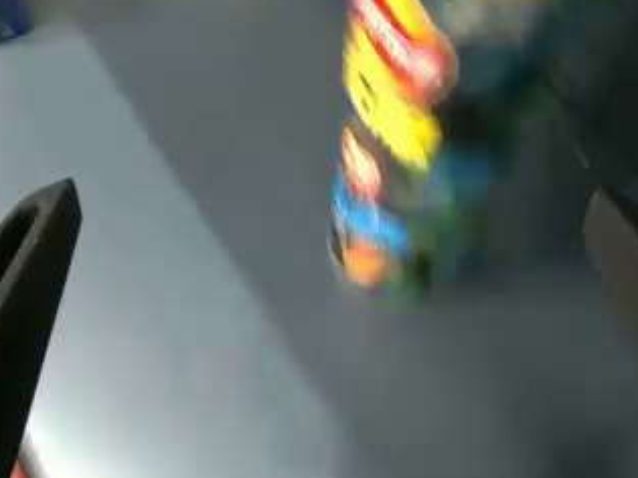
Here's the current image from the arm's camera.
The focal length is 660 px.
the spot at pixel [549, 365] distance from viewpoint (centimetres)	33.8
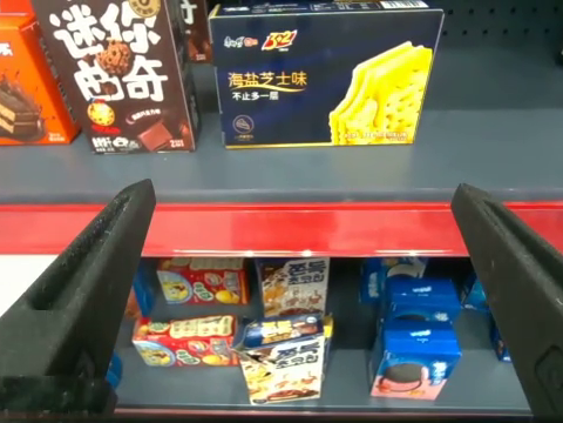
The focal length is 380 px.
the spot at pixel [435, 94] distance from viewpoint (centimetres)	40.1
